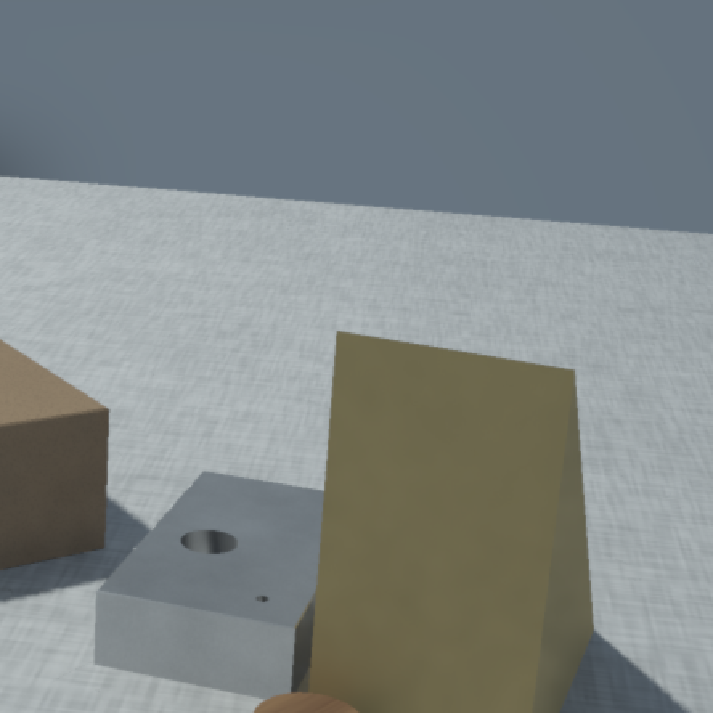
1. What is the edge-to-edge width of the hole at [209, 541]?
0.9 in.
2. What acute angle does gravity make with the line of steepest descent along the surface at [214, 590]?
90 deg.
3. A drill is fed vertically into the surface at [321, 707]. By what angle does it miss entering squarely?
0 deg.
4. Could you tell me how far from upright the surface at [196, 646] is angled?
0 deg.
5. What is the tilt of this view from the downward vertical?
73 deg.
